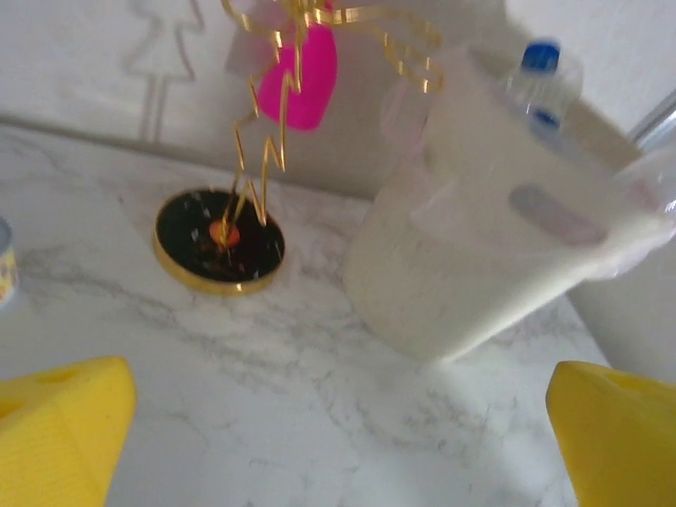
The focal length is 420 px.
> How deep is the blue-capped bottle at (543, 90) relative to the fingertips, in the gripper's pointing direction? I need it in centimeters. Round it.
36 cm
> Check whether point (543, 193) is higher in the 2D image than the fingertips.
yes
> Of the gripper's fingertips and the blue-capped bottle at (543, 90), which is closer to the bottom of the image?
the gripper's fingertips
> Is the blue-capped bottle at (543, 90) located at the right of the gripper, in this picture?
yes
